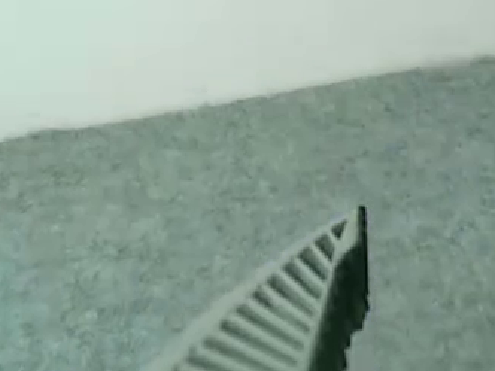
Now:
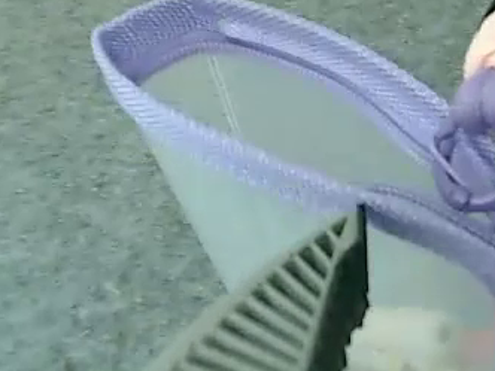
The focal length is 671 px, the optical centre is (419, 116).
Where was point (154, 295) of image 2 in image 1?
out of view
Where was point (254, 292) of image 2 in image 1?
on the gripper
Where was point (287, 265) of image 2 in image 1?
on the gripper
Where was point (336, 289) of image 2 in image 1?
on the gripper
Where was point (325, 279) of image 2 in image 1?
on the gripper
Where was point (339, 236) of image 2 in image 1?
on the gripper
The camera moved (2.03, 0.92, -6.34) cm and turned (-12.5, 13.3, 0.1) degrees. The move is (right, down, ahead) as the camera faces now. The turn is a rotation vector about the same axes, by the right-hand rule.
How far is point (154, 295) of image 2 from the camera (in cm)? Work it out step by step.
Match in image 1: out of view, so can't triangulate
Depth by eye ~ 32.8 cm
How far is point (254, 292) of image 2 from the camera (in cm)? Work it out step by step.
Match in image 1: it moves with the camera, so can't triangulate
Depth by eye ~ 10.2 cm
